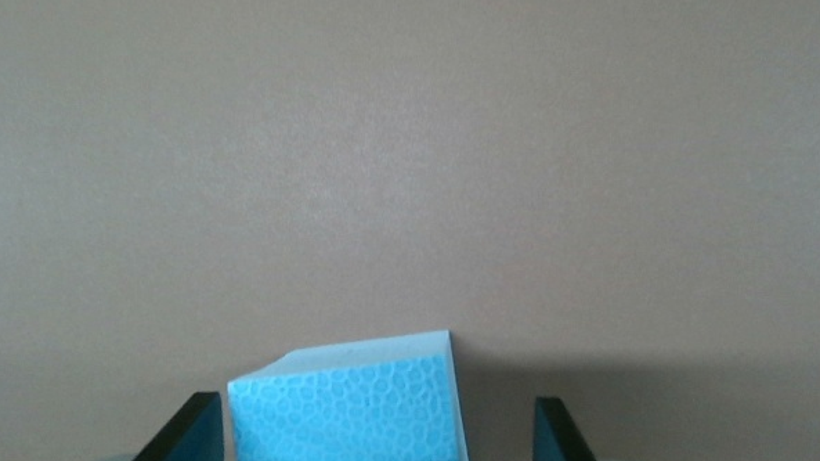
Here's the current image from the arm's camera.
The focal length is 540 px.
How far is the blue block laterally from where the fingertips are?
left 0.7 centimetres

